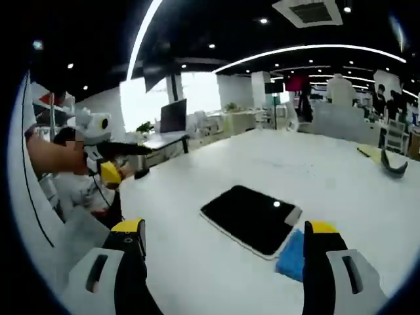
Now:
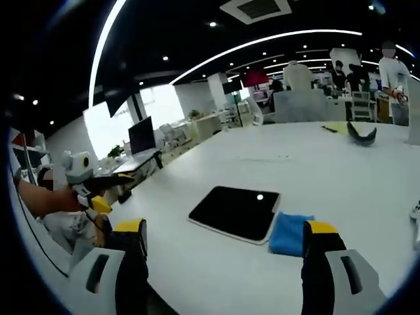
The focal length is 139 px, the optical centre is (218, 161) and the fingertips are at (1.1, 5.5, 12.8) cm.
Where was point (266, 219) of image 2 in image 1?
[281, 233]
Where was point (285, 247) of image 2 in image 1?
[294, 269]
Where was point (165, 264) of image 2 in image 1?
[168, 257]
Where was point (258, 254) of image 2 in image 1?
[264, 270]
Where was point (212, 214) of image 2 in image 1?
[226, 214]
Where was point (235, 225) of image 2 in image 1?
[247, 232]
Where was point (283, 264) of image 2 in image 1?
[288, 287]
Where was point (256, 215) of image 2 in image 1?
[271, 226]
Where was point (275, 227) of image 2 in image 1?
[288, 244]
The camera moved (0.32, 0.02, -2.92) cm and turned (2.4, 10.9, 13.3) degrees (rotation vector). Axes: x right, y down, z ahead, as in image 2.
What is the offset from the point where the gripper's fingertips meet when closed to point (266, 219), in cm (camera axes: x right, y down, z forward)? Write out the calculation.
Same point in image 1: (281, 233)
Lens distortion: too large to triangulate
Depth by eye ≈ 28.9 cm
Right of the camera ≈ 11.2 cm
Down from the camera ≈ 13.5 cm
Offset = (right, down, depth) - fingertips = (11.2, 13.5, 28.9) - (1.1, 5.5, 12.8) = (10.1, 8.0, 16.1) cm
Between the fingers? no
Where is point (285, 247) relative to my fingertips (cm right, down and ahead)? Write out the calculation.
Same point in image 1: (294, 269)
Lens distortion: too large to triangulate
Depth by eye ≈ 19.8 cm
Right of the camera ≈ 12.4 cm
Down from the camera ≈ 16.0 cm
Offset = (right, down, depth) - fingertips = (12.4, 16.0, 19.8) - (1.1, 5.5, 12.8) = (11.3, 10.5, 7.0) cm
Between the fingers? no
